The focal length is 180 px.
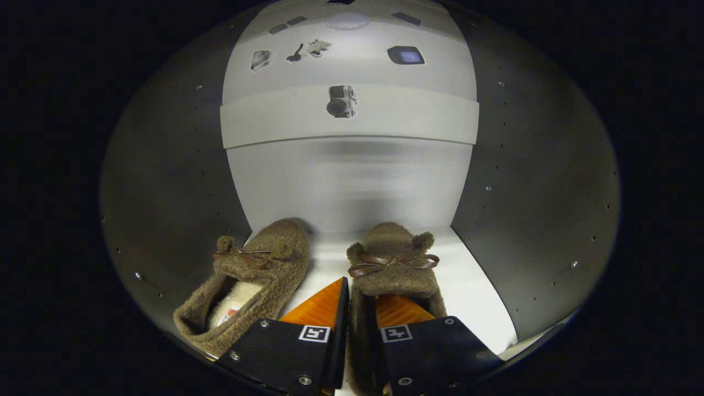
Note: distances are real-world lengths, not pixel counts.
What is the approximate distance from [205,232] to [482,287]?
1.091ft

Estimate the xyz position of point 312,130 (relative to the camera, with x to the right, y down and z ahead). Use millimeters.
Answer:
(-51, -98, 184)

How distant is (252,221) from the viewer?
0.816 feet

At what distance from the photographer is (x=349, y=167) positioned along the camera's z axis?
210 millimetres

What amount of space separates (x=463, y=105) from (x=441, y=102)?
0.112ft

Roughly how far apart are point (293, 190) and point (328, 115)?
0.114 meters

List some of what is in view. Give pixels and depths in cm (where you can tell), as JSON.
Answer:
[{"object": "pale band", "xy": [275, 118]}, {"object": "back wall", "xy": [348, 181], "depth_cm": 22.0}, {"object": "shoe cabinet", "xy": [176, 181]}]

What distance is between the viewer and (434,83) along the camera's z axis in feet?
0.506

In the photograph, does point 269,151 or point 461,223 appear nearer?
point 269,151

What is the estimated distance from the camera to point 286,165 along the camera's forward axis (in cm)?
20.4

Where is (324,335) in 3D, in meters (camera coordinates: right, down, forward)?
(-0.015, 0.067, 0.059)

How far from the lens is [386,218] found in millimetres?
256

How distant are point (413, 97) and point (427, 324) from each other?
235 millimetres

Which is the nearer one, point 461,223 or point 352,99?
point 352,99

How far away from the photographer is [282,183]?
0.711 ft

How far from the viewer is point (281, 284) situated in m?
0.130

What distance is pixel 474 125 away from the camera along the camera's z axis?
0.180 m

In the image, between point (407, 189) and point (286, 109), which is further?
point (407, 189)
